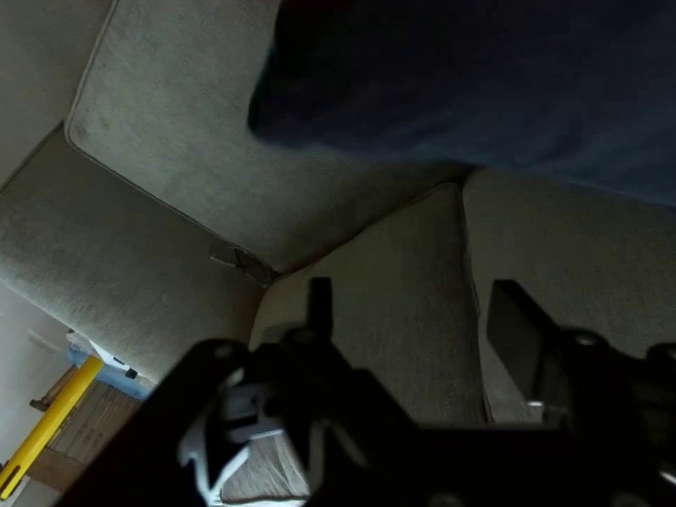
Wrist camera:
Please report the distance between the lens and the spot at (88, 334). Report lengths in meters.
approx. 1.094 meters
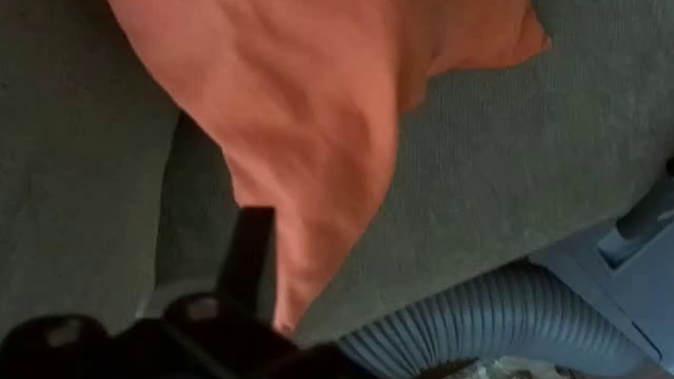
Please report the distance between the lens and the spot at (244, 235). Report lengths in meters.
approx. 0.141 meters
